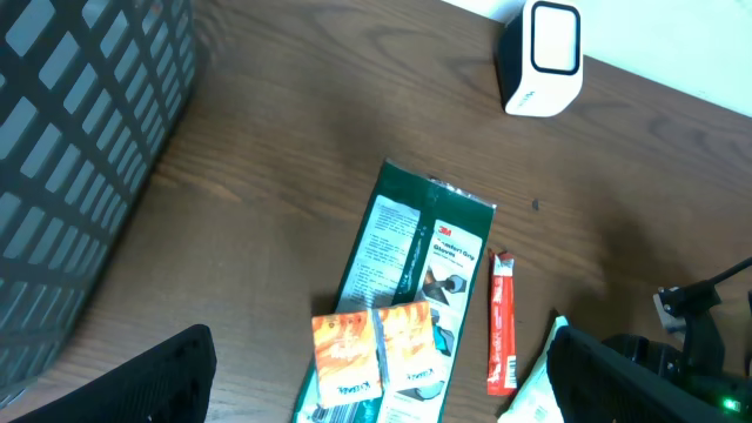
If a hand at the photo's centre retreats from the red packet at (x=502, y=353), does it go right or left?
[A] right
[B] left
B
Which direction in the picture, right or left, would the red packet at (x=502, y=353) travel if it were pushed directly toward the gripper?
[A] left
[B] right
A
